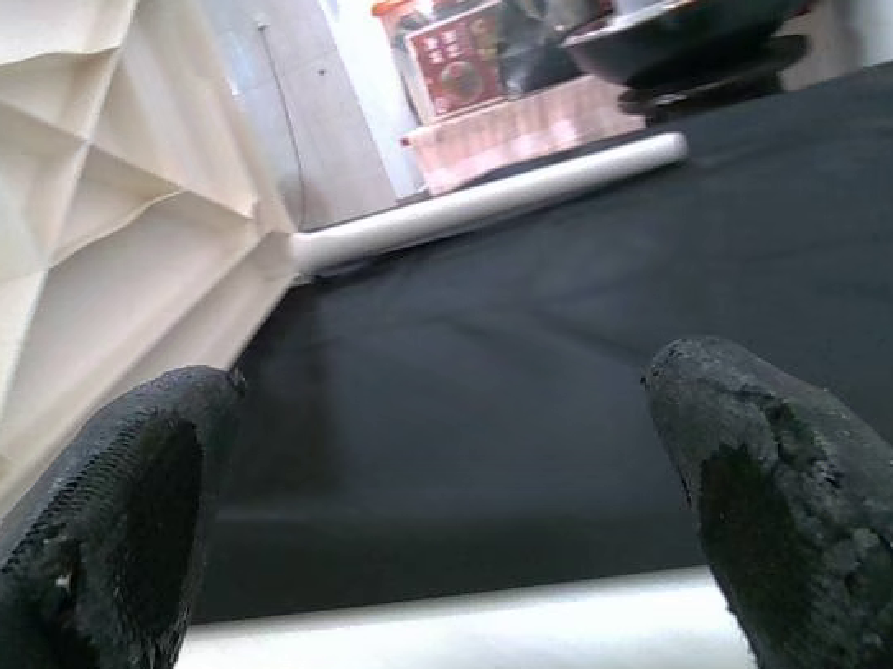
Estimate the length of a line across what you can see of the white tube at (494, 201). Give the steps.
Real size: about 36.6 cm
Edges: (293, 257), (686, 149)
Apparent size = sqrt((686 - 293)^2 + (257 - 149)^2) = 408 px
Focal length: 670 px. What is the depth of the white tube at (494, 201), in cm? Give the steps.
Distance from the camera = focal length * real size / apparent size = 670 * 36.6 / 408 = 60.1 cm
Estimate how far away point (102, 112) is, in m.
0.40
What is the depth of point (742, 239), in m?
0.40
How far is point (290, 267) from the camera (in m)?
0.62
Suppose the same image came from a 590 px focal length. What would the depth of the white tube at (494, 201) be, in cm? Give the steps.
Distance from the camera = focal length * real size / apparent size = 590 * 36.6 / 408 = 52.9 cm
